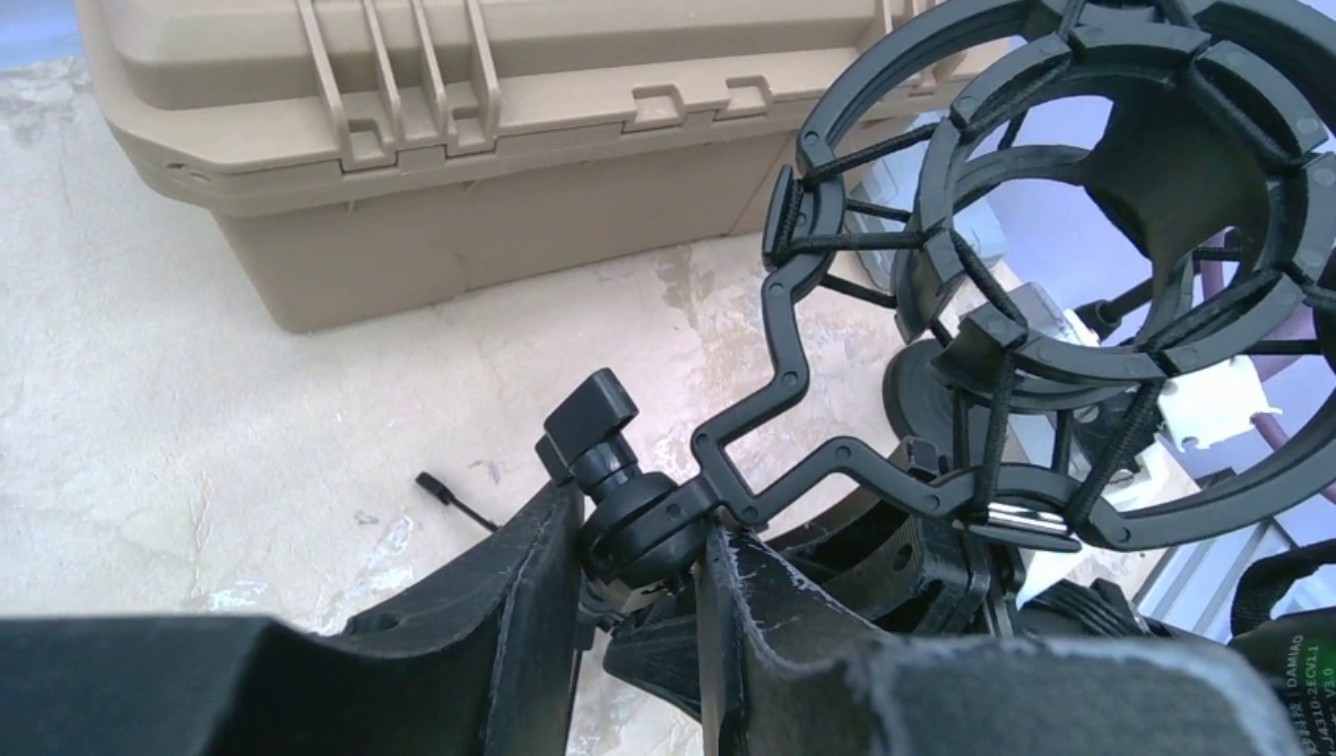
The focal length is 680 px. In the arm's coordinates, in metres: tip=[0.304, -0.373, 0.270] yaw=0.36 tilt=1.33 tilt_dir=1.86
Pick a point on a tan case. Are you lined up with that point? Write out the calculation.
Tan case: pixel (429, 148)
Where the gripper would land, going straight down: (642, 494)
Error right in the picture ≈ -0.071 m
Error up in the picture ≈ 0.154 m
Picture right, in the arm's axes = (cos(yaw), sin(yaw)) = (cos(0.36), sin(0.36)) = (0.936, 0.352)
Picture up, in the arm's axes = (-sin(yaw), cos(yaw)) = (-0.352, 0.936)
Move = error right * picture right + error up * picture up = -0.071 * (0.936, 0.352) + 0.154 * (-0.352, 0.936) = (-0.121, 0.119) m
Goal = tip + move = (0.304, -0.373) + (-0.121, 0.119) = (0.183, -0.254) m
Length of the move = sqrt((-0.121)^2 + 0.119^2) = 0.170 m
Lined up (within 0.02 m)? 0.170 >= 0.02, so no
